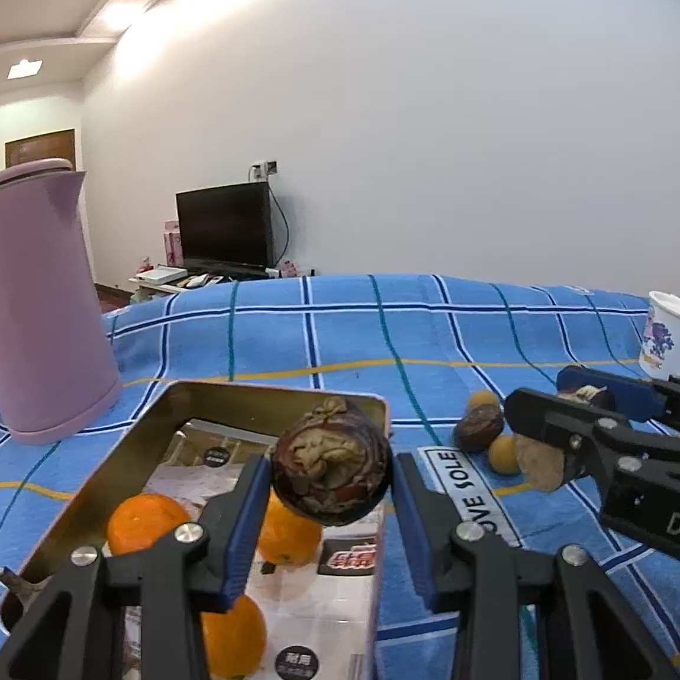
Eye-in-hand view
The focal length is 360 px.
In this image, is the dark fruit at pixel (x=332, y=463) narrower than 3 cm? -> no
Compute the depth of the dark fruit at pixel (x=332, y=463) in camera coordinates. Roughly is fine. -> 11 cm
